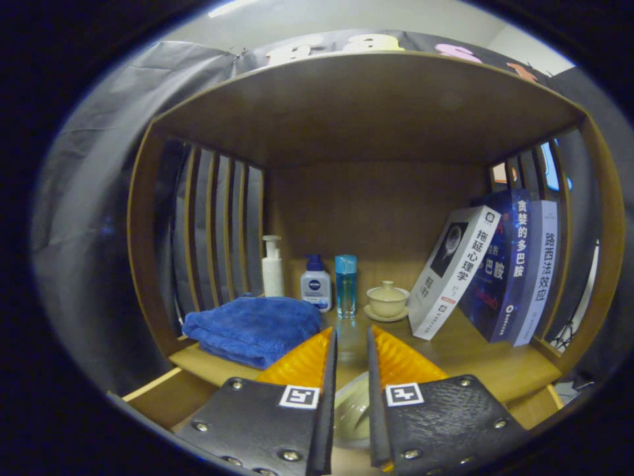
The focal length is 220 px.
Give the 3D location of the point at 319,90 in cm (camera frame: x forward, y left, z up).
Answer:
(19.0, 0.8, 19.1)

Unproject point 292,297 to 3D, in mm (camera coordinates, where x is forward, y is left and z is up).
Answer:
(508, 64, -163)

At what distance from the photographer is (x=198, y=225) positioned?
608 millimetres

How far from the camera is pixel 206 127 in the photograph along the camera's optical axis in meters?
0.257

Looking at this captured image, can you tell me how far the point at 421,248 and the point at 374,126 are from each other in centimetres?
30.0

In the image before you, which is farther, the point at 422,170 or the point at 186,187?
the point at 422,170

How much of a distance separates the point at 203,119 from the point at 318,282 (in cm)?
38.3

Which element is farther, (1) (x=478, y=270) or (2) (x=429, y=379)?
(1) (x=478, y=270)

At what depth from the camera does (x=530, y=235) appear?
0.585 feet

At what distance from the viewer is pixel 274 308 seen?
316 millimetres

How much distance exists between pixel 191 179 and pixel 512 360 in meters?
0.562

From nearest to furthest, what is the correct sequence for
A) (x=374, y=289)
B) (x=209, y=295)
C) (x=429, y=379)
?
(x=429, y=379) < (x=209, y=295) < (x=374, y=289)

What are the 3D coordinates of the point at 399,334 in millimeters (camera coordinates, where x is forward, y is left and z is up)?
(303, -129, -181)

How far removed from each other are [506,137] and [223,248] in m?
0.537

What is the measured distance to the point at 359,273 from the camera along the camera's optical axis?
463 mm

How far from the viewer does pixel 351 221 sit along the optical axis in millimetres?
465

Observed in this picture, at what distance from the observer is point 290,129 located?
0.297 meters

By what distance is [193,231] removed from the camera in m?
0.302

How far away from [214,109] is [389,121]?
24.2 cm

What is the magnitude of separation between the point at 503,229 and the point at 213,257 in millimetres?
458

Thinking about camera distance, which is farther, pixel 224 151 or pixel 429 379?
pixel 224 151

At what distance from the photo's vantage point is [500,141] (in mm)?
218

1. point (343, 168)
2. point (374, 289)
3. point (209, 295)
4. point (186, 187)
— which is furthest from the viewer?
point (343, 168)
